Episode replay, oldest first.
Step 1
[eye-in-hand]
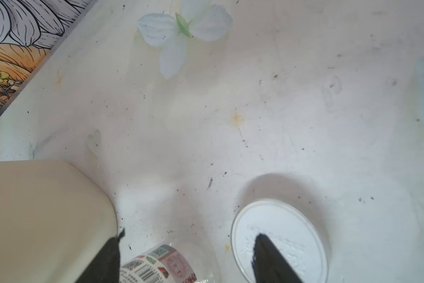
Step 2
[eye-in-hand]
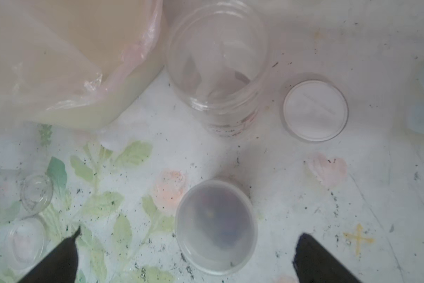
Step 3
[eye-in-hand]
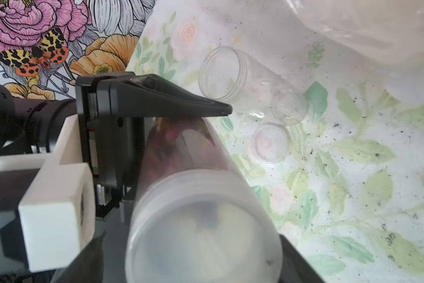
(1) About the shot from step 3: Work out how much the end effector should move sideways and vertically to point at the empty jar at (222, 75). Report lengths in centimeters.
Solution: right 3.4 centimetres, up 1.6 centimetres
